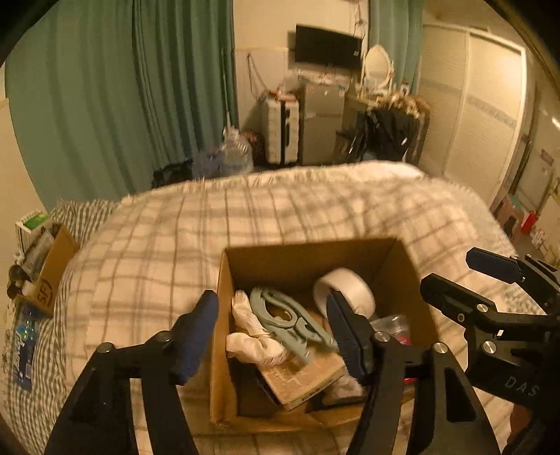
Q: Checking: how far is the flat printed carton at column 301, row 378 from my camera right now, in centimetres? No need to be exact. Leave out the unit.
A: 17
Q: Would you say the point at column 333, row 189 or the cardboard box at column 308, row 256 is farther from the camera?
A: point at column 333, row 189
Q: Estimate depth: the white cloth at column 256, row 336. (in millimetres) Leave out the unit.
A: 182
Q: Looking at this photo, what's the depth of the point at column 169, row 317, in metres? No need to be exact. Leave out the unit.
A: 0.23
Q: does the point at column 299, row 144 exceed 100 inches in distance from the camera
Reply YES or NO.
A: NO
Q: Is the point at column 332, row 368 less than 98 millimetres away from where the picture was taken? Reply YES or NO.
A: NO
